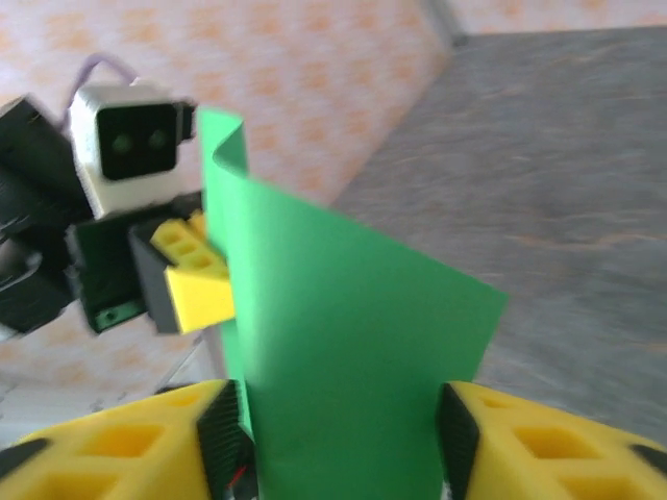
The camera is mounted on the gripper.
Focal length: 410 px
Given the surface at (310,477) and the surface at (204,290), the farther one from the lens is the surface at (204,290).
Given the surface at (271,298) and the surface at (361,38), the farther one from the lens is the surface at (361,38).
Given the surface at (394,333) and the surface at (473,49), the farther one from the lens is the surface at (473,49).
From the surface at (473,49) to the surface at (310,477) it is 786 millimeters.
From the viewpoint of this photo, the surface at (276,238) is 82 millimeters away.
